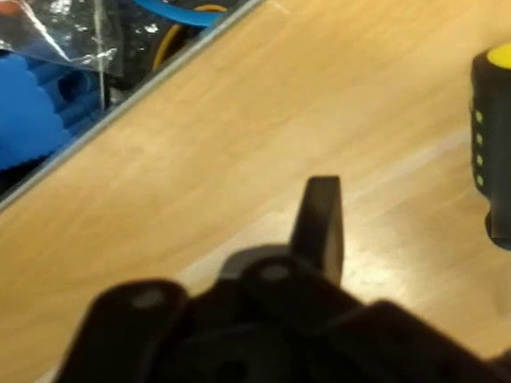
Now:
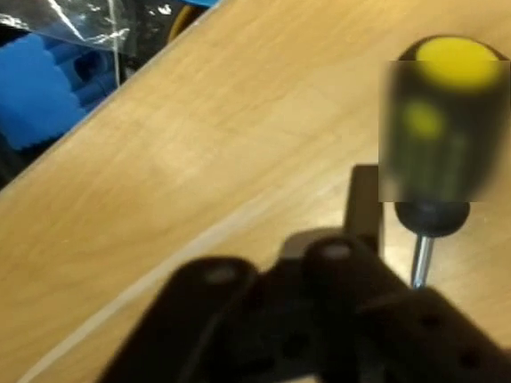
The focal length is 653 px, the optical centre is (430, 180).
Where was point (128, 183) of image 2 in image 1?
[125, 208]
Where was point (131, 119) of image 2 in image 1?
[130, 144]
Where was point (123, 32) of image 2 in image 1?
[110, 52]
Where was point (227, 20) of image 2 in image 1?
[233, 46]
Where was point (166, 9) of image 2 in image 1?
[152, 28]
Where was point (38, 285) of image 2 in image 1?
[25, 314]
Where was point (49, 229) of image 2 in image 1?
[39, 256]
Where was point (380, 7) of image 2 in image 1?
[391, 32]
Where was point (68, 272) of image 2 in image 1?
[57, 300]
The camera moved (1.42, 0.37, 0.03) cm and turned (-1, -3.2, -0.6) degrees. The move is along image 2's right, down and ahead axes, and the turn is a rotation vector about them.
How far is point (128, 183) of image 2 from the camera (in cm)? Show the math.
Match in image 1: (125, 208)
Lens distortion: small
Without the rotation = (125, 208) rotated by (1, 3.2, 0.6) degrees = (168, 193)
Shift in x = 168 − 128 = 40 px
Pixels from centre = 168 − 430 = -262 px
Depth = (focal length × move right − pixels from centre × move ahead) ÷ shift = (653 × 1.42 − (-262) × 0.03) ÷ 40 = (927.26 − (-7.86)) ÷ 40 = 935.12 ÷ 40 = 23.4 cm
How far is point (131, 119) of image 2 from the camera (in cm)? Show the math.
Match in image 1: (130, 144)
Lens distortion: small
Without the rotation = (130, 144) rotated by (1, 3.2, 0.6) degrees = (173, 131)
Shift in x = 173 − 131 = 42 px
Pixels from centre = 173 − 430 = -257 px
Depth = (focal length × move right − pixels from centre × move ahead) ÷ shift = (653 × 1.42 − (-257) × 0.03) ÷ 42 = (927.26 − (-7.71)) ÷ 42 = 934.97 ÷ 42 = 22.3 cm
